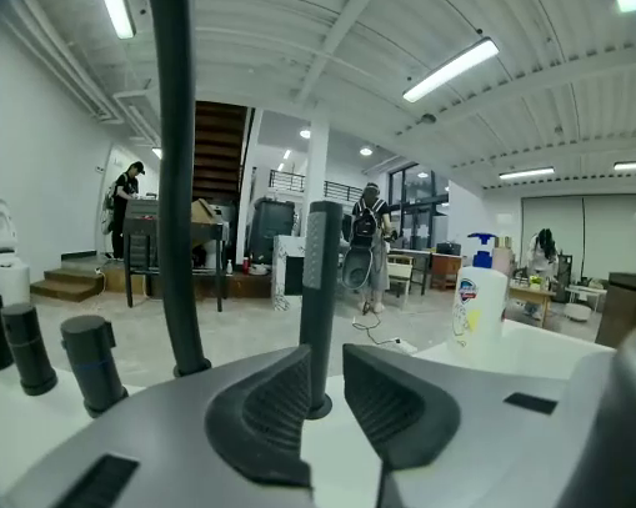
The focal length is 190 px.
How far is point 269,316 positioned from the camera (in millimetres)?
1733

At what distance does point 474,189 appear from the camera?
13.580 ft

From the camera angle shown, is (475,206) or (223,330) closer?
(223,330)

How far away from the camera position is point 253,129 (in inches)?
95.50

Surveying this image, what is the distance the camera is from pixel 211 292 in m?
2.049

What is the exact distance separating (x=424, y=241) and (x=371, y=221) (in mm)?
5472

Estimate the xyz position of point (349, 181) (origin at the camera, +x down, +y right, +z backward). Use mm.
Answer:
(-2780, 1183, -6880)

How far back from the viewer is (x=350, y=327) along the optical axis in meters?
1.643

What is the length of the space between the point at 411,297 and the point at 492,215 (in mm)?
4189

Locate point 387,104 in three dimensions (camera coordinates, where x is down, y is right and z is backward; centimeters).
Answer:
(-215.5, 98.4, -218.4)

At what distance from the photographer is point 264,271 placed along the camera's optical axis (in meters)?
2.296

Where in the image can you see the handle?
(320, 301)

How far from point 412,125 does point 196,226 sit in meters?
3.392

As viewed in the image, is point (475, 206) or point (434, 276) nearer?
point (434, 276)

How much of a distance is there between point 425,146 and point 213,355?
14.362 ft

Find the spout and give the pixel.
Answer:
(169, 139)

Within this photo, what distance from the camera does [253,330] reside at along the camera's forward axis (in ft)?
4.689

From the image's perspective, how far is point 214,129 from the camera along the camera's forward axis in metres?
2.548

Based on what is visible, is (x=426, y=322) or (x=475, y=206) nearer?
(x=426, y=322)
